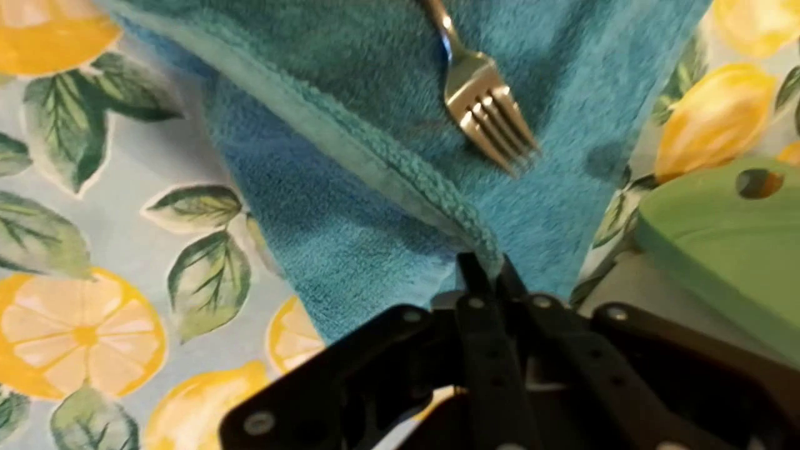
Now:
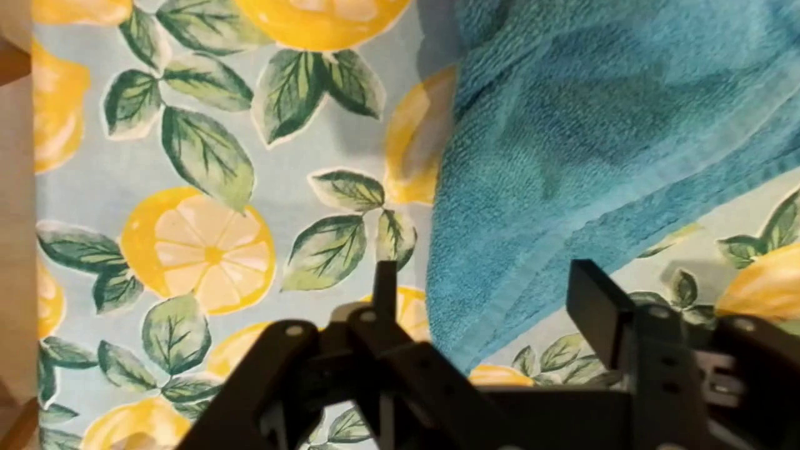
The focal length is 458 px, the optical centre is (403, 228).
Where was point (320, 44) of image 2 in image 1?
[70, 59]
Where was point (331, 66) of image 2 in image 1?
[97, 79]
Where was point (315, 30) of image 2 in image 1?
[56, 45]
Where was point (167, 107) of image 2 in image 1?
out of view
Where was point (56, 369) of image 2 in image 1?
out of view
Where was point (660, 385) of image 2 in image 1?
on the gripper
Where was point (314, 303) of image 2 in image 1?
[225, 341]
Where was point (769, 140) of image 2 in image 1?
out of view
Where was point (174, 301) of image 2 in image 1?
[71, 399]
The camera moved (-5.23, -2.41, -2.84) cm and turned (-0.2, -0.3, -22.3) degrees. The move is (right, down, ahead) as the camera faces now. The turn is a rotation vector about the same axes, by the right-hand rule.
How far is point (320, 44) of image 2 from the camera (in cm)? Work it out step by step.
Same point in image 1: (70, 59)
Lens distortion: small
Without the rotation = (70, 59) rotated by (0.2, 0.3, 22.3) degrees = (162, -55)
Shift in x = 162 - 320 = -158 px
Pixels from centre = 162 - 403 = -241 px
Depth = (focal length * move right - pixels from centre * move ahead) / shift = (458 * (-5.23) - (-241) * (-2.84)) / (-158) = (-2395.34 - 684.44) / (-158) = -3079.78 / (-158) = 19.5 cm
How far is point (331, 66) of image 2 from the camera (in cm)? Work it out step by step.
Same point in image 1: (97, 79)
Lens distortion: small
Without the rotation = (97, 79) rotated by (0.2, 0.3, 22.3) degrees = (179, -27)
Shift in x = 179 - 331 = -152 px
Pixels from centre = 179 - 403 = -224 px
Depth = (focal length * move right - pixels from centre * move ahead) / shift = (458 * (-5.23) - (-224) * (-2.84)) / (-152) = (-2395.34 - 636.16) / (-152) = -3031.5 / (-152) = 19.9 cm
